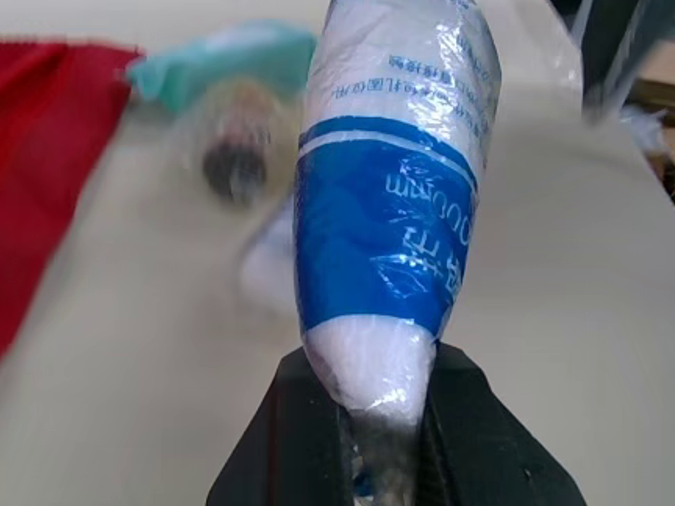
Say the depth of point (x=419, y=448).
71 mm
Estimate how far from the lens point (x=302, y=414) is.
67 mm
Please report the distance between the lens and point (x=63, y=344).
181 mm
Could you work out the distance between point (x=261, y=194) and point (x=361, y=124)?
149 mm
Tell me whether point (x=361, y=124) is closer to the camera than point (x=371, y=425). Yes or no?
no
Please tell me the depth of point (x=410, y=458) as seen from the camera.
71 mm
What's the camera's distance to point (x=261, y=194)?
239 mm
